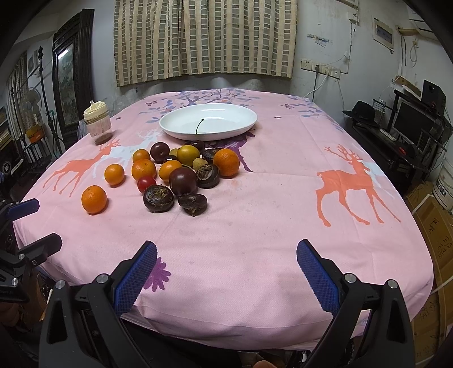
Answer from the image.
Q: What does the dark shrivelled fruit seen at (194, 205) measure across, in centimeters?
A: The dark shrivelled fruit seen at (194, 205): about 3.2 centimeters.
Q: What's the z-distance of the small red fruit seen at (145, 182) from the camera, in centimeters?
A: It's about 23.8 centimeters away.
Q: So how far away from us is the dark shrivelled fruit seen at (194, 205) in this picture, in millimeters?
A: It's 208 millimeters away.
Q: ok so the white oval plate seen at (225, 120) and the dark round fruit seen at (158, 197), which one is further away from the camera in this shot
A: The white oval plate is deeper.
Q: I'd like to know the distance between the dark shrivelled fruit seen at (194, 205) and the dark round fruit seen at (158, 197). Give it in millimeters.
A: Straight line: 52 millimeters.
